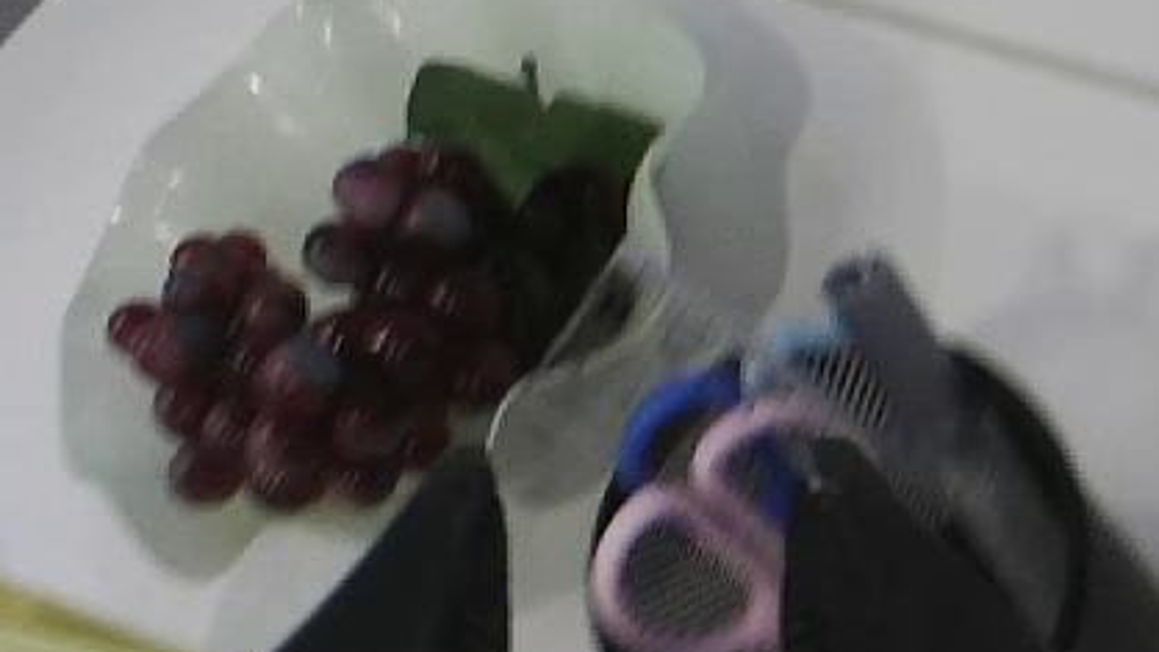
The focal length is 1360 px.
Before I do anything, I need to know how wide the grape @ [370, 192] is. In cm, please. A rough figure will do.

About 2 centimeters

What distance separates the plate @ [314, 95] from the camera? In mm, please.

About 471 millimeters

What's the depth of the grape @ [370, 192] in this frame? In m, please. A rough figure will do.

About 0.34 meters

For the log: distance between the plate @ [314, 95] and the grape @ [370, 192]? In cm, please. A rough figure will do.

About 15 centimeters

